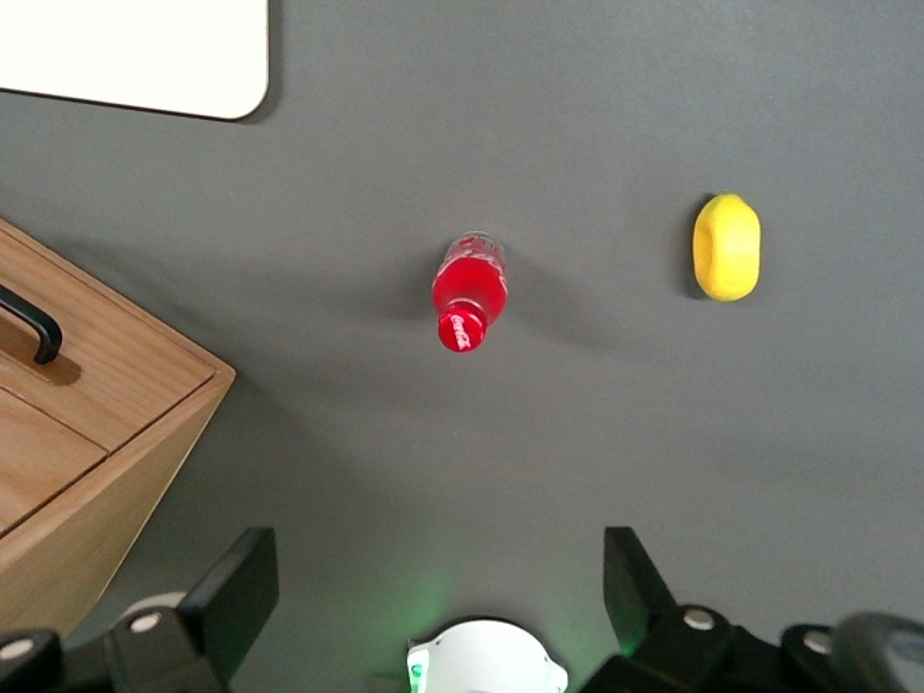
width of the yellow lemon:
49 mm.
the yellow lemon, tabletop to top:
50 mm.
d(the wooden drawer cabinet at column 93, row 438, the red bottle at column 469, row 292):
277 mm.
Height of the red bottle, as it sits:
183 mm.
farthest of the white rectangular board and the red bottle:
The white rectangular board.
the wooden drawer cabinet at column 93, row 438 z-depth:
377 mm.
